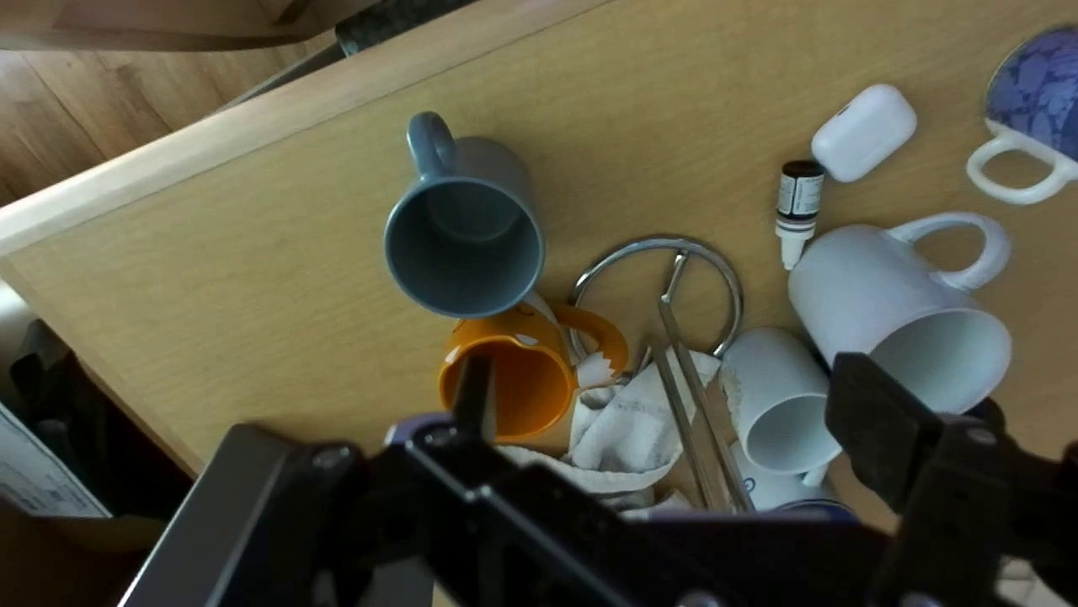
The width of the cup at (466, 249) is 4 inches.
